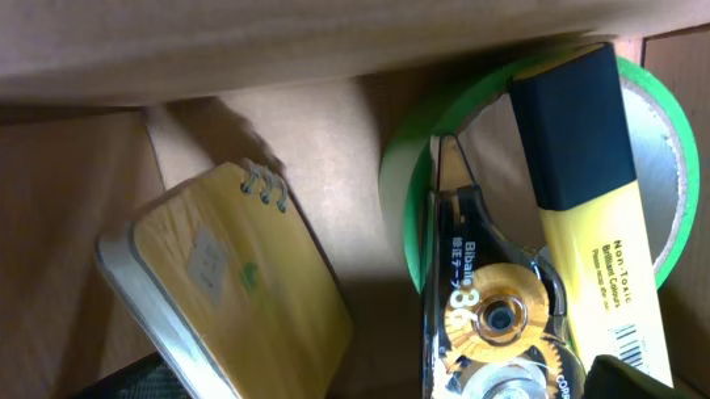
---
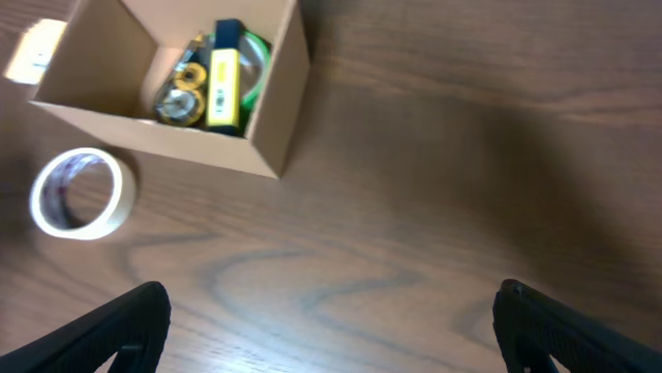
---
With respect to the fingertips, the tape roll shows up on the left side of the frame.
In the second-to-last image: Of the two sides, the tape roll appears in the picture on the right.
